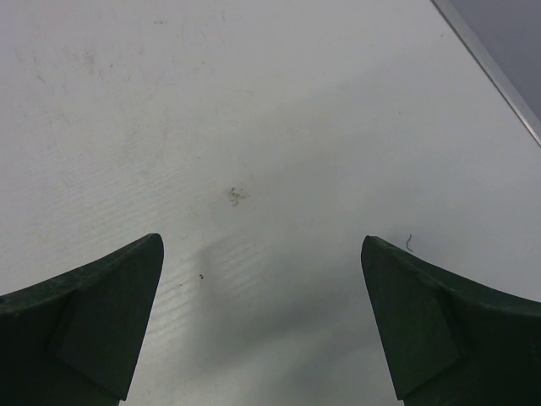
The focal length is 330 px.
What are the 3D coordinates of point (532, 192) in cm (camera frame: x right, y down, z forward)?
(15.6, -0.6, 19.5)

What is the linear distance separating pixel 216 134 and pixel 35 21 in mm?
161

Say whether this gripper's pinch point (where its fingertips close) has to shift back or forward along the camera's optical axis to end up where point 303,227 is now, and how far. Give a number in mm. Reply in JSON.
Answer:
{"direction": "forward", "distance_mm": 44}

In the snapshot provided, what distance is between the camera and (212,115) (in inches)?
8.37

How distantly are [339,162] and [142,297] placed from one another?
0.439 feet

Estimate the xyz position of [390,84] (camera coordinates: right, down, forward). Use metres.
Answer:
(0.079, -0.077, 0.216)

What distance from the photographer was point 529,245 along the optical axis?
18.7 cm

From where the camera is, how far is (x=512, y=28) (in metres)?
0.228

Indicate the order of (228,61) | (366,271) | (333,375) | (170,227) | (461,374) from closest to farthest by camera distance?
(461,374) < (366,271) < (333,375) < (170,227) < (228,61)

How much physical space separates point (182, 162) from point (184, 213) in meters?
0.032

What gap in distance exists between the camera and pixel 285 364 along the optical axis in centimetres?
17.5

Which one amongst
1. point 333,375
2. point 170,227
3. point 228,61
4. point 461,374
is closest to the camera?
point 461,374

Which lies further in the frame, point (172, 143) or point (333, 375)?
point (172, 143)

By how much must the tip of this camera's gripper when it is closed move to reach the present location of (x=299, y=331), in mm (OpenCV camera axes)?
(20, 51, 30)

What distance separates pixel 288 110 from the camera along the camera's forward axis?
8.36 inches

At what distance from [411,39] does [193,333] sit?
23.3 cm

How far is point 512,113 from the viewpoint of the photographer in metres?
0.209

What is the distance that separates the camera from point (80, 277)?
0.092 meters

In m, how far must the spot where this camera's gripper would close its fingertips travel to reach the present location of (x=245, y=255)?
0.044

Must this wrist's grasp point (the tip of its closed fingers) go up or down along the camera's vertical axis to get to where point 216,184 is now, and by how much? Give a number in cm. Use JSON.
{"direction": "up", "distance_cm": 2.9}

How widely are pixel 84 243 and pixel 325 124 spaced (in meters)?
0.162

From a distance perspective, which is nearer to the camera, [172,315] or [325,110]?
[172,315]

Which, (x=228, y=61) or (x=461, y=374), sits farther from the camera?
(x=228, y=61)

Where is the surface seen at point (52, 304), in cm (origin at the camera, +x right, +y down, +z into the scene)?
(-4.8, 2.3, 7.3)

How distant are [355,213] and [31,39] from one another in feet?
0.823

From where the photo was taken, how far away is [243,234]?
19.3cm

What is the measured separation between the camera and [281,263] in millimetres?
188
